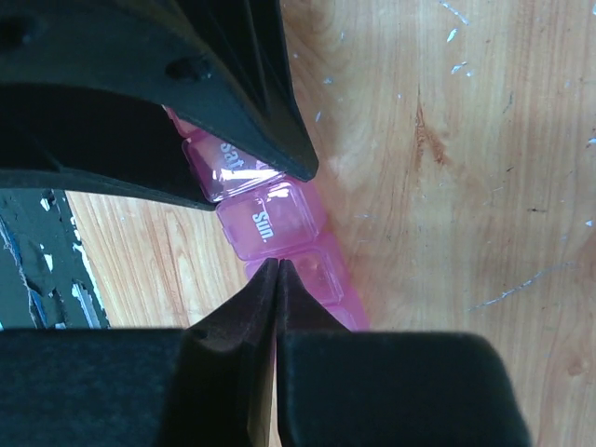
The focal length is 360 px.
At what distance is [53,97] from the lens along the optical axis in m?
0.10

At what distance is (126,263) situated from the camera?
0.22 metres

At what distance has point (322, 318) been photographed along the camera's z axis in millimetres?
86

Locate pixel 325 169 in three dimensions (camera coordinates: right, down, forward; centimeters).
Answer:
(1.3, -2.2, 15.4)

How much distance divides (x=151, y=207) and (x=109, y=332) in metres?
0.17

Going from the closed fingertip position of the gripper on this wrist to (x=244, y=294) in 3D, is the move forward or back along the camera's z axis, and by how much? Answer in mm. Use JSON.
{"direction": "back", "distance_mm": 45}

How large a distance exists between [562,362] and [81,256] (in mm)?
262

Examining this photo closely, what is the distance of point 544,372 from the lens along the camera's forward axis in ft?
0.50

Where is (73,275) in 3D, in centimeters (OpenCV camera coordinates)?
(-14.8, 3.6, 23.9)

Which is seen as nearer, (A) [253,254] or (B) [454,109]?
(B) [454,109]

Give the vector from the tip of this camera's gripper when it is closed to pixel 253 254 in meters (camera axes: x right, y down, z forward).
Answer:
(-0.011, -0.006, 0.002)

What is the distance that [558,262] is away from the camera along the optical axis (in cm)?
13.6

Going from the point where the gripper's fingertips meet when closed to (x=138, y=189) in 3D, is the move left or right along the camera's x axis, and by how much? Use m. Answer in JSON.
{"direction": "left", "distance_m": 0.046}

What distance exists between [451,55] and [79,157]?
12.4cm

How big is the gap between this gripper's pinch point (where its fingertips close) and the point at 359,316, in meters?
0.04

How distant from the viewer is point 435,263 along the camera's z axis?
0.500 feet

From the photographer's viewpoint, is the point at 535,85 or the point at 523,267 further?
the point at 523,267

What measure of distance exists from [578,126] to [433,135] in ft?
0.15

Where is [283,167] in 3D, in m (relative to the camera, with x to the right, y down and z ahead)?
(-0.004, -0.018, 0.122)

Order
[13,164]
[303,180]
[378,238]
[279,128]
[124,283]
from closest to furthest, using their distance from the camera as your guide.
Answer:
1. [13,164]
2. [279,128]
3. [303,180]
4. [378,238]
5. [124,283]

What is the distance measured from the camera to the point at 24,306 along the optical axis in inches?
10.47

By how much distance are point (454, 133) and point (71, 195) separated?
0.679 ft

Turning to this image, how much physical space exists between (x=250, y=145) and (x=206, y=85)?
0.03m

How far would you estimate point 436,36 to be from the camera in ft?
0.41

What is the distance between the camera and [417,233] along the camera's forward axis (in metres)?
0.15

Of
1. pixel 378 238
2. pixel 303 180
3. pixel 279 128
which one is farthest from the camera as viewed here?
pixel 378 238

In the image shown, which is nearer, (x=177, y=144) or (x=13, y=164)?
(x=13, y=164)
